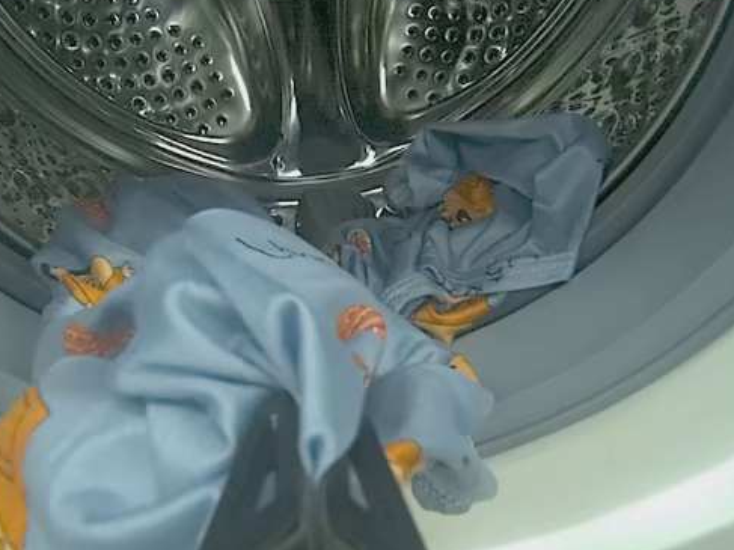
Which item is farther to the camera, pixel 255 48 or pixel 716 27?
pixel 255 48

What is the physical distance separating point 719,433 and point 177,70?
0.429m

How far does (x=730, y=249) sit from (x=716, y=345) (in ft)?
0.143

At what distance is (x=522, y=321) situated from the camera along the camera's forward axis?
0.299 meters

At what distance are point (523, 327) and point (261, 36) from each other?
1.121 ft

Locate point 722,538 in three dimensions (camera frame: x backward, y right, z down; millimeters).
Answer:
(-310, 151, 113)

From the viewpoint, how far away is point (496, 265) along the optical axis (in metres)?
0.314

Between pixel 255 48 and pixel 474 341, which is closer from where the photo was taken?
pixel 474 341

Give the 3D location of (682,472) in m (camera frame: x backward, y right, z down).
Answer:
(-0.305, 0.130, 0.082)

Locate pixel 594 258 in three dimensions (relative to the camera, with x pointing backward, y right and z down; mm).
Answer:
(-291, 87, -5)

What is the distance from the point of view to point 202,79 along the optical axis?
21.69 inches

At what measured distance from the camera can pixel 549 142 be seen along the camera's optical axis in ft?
1.076

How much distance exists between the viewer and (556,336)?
0.924ft

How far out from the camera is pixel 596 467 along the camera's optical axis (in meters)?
0.303

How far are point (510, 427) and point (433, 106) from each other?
336 millimetres

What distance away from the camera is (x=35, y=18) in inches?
19.98

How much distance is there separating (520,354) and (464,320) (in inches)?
1.29

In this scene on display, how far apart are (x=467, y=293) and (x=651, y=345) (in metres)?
0.085

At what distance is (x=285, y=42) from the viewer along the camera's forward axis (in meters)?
0.544

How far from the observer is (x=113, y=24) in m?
0.514
